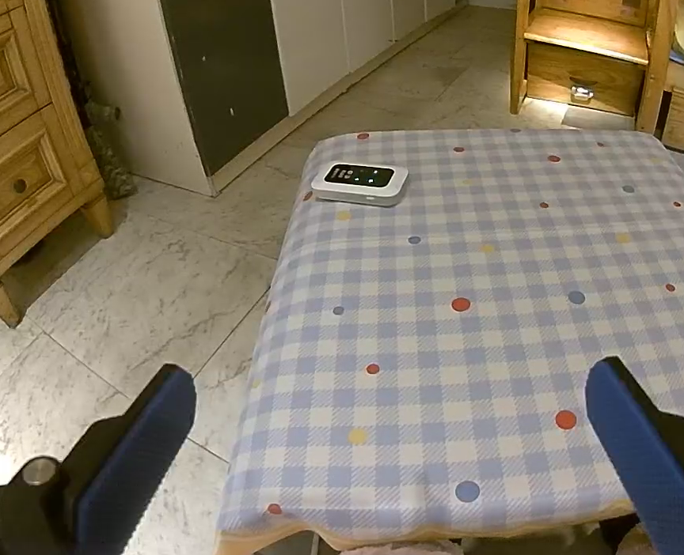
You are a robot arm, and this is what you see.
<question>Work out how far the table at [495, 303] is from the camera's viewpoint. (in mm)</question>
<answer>376 millimetres</answer>
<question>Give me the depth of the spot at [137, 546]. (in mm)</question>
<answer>652 millimetres</answer>
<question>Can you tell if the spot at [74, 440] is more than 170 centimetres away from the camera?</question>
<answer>No</answer>
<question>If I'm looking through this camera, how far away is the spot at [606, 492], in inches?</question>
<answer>9.9 inches</answer>
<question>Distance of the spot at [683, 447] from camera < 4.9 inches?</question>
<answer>Yes</answer>
